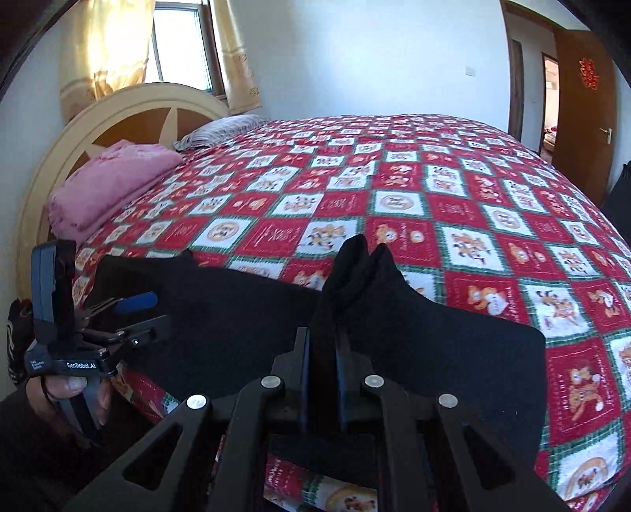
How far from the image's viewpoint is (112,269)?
302 millimetres

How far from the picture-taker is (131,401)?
19.7cm

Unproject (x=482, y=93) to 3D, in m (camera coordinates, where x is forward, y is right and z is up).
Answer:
(1.388, 1.523, 1.643)

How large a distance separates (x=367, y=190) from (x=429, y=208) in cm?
12.0

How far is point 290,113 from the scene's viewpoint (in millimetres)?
2101

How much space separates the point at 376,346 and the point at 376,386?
0.11 metres

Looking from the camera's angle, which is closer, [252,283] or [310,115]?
[252,283]

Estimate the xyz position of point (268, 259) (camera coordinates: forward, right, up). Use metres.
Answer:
(0.300, -0.062, 0.014)

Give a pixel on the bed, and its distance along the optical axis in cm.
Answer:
(454,205), 33.9 cm

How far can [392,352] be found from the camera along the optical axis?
0.609 feet

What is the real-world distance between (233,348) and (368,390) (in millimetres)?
163

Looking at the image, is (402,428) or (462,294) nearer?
(402,428)

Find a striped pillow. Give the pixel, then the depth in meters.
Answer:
[221, 130], 1.132 meters

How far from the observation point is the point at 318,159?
1.921ft

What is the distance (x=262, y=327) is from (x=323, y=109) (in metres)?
2.43

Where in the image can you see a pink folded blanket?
[111,181]

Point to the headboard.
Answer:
(130, 114)

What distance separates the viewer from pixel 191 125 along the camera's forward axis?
1.23 m

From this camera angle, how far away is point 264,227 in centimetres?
35.9

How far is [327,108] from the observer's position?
1.99 metres

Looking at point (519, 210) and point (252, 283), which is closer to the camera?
point (252, 283)
